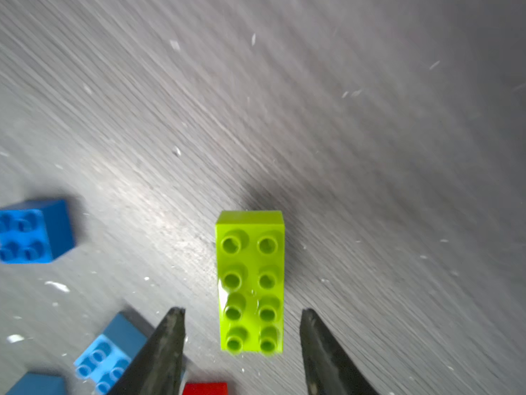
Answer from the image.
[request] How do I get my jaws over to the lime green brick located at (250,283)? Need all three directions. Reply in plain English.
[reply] Travel 0.1 inches to the left, 0.1 inches up and 0.6 inches forward.
